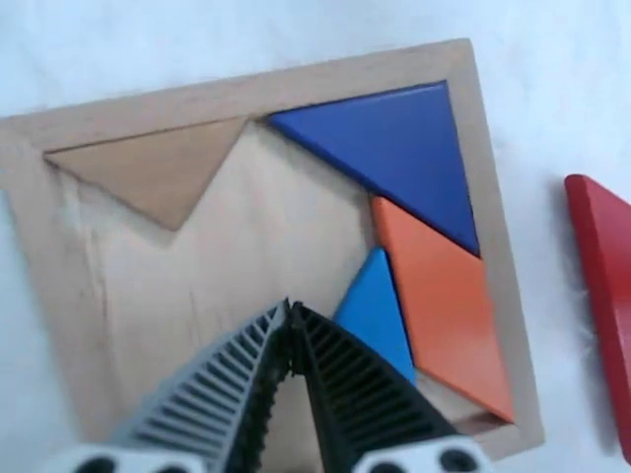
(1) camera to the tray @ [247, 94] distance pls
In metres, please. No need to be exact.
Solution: 0.11
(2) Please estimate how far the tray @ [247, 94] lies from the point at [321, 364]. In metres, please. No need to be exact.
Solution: 0.07
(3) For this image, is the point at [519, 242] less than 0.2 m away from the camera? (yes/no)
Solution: Yes
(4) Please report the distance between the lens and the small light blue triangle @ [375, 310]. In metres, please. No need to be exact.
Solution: 0.12
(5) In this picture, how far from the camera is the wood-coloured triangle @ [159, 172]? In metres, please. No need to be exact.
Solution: 0.11
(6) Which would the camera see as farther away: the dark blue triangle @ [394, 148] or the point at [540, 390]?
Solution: point at [540, 390]
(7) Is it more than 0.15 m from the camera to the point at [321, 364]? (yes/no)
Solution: No
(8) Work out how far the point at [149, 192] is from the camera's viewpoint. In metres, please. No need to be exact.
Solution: 0.11
